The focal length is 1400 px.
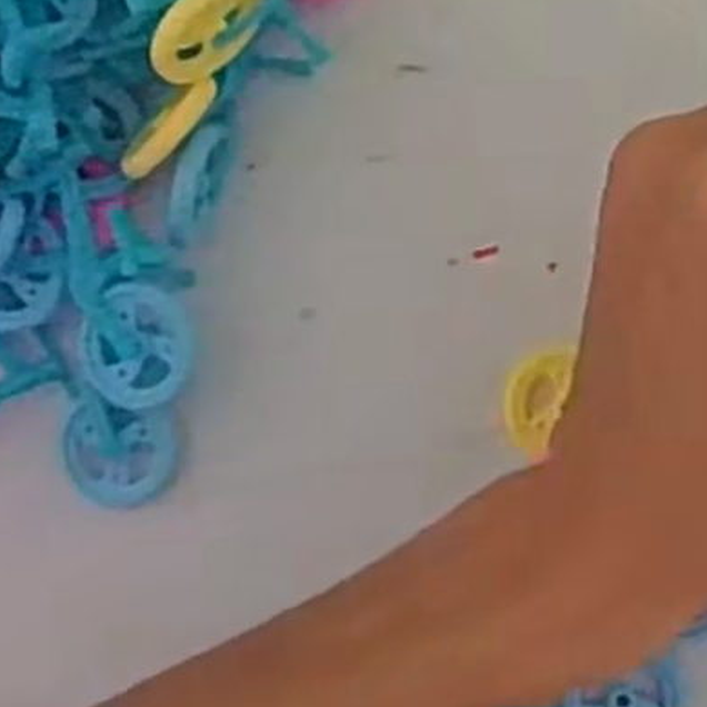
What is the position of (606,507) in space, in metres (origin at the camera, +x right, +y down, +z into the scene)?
(0.047, 0.029, 0.256)

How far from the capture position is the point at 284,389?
36.6 centimetres

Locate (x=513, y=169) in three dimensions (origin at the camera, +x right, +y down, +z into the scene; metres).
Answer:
(0.039, -0.045, 0.344)

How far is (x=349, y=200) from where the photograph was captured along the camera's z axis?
0.35m

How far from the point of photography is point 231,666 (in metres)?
0.31

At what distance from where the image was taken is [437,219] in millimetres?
346

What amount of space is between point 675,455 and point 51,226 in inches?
6.53

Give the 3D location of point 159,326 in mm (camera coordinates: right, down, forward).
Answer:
(-45, -6, 332)

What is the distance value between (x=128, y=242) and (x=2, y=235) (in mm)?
32

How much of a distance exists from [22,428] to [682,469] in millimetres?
214

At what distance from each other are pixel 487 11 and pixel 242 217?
79mm

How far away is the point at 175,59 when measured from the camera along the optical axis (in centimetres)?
31.4

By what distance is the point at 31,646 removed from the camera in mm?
405

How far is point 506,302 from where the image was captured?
0.34 m

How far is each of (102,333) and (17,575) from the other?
104mm

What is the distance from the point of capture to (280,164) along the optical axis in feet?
1.16

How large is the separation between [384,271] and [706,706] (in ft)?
0.43

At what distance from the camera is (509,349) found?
1.131ft
